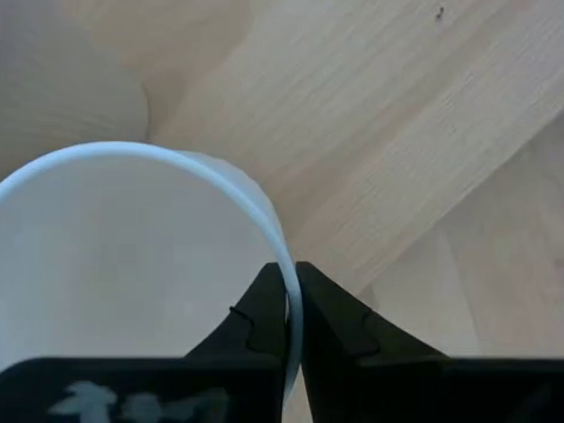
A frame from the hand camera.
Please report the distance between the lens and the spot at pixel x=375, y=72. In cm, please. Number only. 17.5
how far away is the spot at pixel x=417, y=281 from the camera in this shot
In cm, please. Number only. 22.0
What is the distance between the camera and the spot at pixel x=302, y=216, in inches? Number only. 7.1
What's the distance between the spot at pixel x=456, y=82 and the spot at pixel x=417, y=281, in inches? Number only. 4.2
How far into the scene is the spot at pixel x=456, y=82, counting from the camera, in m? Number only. 0.172
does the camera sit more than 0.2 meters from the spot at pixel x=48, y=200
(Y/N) N
